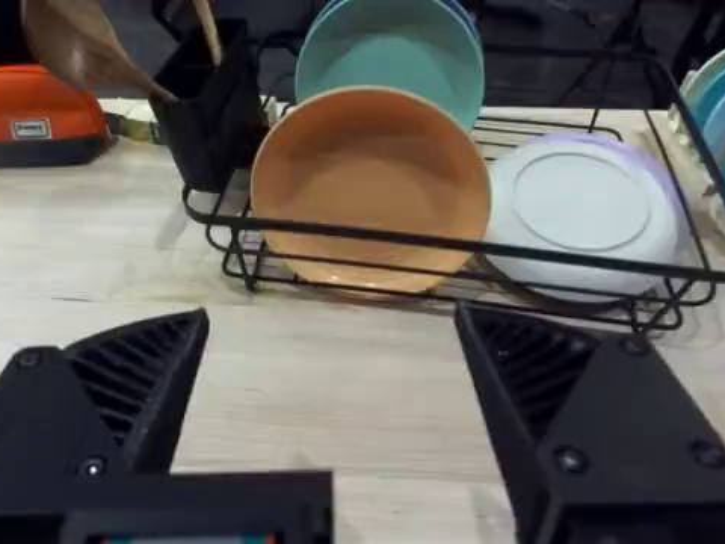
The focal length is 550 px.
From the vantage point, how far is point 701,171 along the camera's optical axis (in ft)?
1.916

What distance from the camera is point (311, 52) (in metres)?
0.520

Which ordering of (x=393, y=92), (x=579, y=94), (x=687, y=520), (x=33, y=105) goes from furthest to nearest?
1. (x=579, y=94)
2. (x=33, y=105)
3. (x=393, y=92)
4. (x=687, y=520)

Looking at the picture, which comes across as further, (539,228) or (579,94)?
(579,94)

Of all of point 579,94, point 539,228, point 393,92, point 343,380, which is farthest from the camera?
point 579,94

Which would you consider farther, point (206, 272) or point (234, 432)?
point (206, 272)

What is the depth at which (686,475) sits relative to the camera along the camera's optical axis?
0.350 ft

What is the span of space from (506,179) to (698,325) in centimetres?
19.3

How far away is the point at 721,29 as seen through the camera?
8.085ft

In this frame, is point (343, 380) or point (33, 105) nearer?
point (343, 380)

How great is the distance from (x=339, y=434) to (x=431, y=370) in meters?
0.087

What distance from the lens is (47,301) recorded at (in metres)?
0.454

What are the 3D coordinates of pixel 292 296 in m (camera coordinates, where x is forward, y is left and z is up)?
(0.469, 0.060, -0.021)

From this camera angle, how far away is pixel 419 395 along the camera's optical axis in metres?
0.413

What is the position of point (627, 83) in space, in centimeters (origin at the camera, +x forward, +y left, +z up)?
(265.5, -123.1, 88.0)

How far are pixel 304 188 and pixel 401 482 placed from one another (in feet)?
0.734

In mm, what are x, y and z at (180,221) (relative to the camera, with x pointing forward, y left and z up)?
(526, 177, 49)

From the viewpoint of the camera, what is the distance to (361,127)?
0.391 metres

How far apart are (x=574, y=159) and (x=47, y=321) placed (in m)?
0.474

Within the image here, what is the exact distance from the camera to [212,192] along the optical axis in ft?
1.663

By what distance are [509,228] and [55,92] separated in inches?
18.06

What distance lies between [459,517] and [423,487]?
0.028 meters

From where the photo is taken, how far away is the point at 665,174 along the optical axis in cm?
52.9
